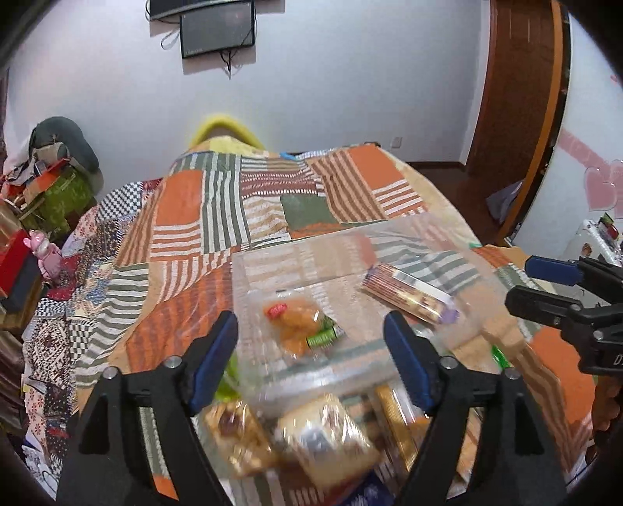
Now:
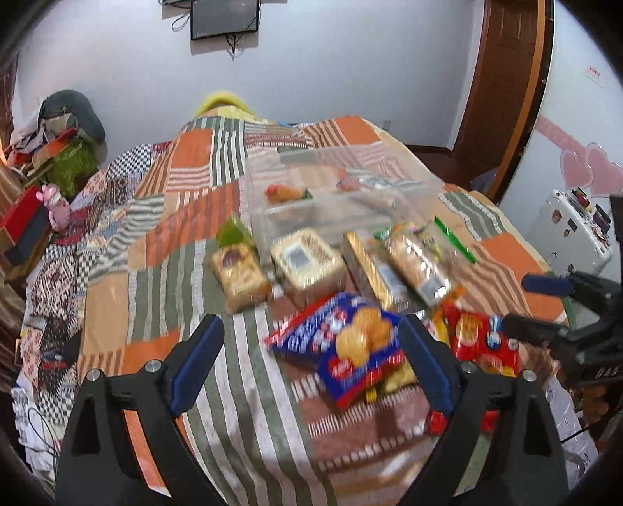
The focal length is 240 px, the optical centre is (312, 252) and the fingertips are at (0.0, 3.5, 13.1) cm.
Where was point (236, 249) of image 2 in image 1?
[235, 410]
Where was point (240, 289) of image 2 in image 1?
[246, 467]
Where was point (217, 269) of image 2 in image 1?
[215, 435]
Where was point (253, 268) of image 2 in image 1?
[258, 440]
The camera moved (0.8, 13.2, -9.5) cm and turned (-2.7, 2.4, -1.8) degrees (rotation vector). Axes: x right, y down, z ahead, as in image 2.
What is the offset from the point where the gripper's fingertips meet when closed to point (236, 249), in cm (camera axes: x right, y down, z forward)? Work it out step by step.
Same point in image 1: (235, 410)
Lens distortion: too large to triangulate
Depth ≈ 26.6 cm
Right of the camera ≈ -8.7 cm
Down from the camera ≈ -0.3 cm
Offset = (right, down, depth) - fingertips = (-8.7, -0.3, 26.6) - (0.0, 3.5, 13.1) = (-8.7, -3.8, 13.5) cm
Between the fingers? no
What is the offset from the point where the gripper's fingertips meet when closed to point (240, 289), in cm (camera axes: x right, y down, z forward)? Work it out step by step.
Same point in image 1: (246, 467)
Lens distortion: too large to triangulate
Depth ≈ 23.2 cm
Right of the camera ≈ -7.3 cm
Down from the camera ≈ 3.7 cm
Offset = (right, down, depth) - fingertips = (-7.3, 3.7, 23.2) - (0.0, 3.5, 13.1) = (-7.3, 0.2, 10.1) cm
Between the fingers? no
